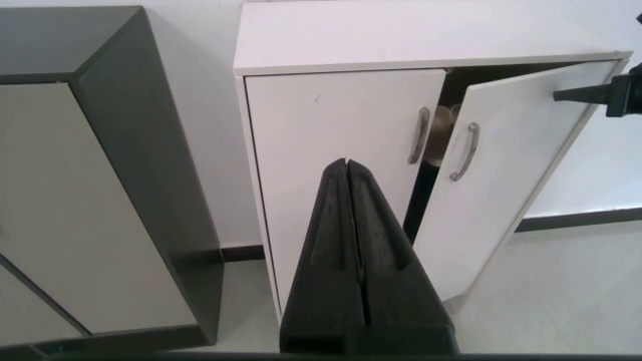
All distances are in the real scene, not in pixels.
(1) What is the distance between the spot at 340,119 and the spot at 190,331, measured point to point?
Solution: About 0.693 m.
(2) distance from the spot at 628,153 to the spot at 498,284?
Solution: That's roughly 0.569 m.
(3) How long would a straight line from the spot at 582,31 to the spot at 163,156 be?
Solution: About 0.714 m, straight-line.
